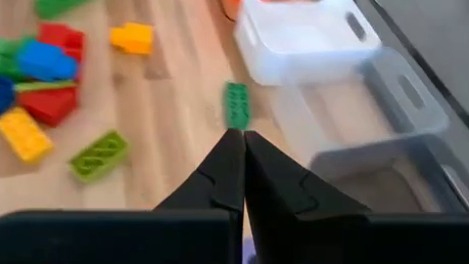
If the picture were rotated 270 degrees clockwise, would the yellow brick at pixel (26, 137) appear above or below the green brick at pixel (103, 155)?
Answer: below
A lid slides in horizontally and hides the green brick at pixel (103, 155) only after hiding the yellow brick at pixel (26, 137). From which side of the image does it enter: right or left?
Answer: left
